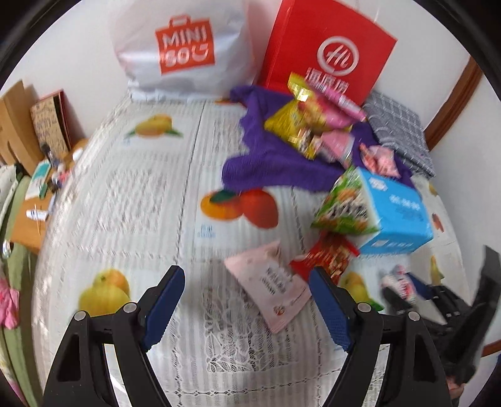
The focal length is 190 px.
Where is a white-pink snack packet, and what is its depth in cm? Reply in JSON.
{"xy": [279, 293], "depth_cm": 14.8}
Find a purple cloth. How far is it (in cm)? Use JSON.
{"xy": [272, 163], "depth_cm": 19.9}
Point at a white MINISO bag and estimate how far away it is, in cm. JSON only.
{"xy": [190, 61], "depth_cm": 21.9}
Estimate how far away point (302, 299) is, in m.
0.157
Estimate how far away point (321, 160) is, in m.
0.265
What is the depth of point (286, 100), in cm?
31.7
